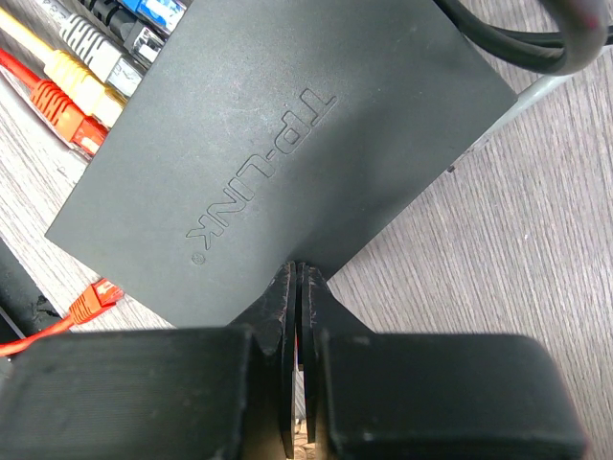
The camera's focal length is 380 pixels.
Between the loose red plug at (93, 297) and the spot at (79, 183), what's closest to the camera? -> The spot at (79, 183)
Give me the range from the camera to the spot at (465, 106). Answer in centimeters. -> 12.6 centimetres
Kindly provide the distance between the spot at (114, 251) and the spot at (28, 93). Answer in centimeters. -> 7.7 centimetres
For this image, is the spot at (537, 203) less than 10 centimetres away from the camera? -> No
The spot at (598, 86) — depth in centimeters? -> 15.1 centimetres
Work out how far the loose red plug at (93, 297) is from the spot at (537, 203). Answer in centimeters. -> 21.3 centimetres
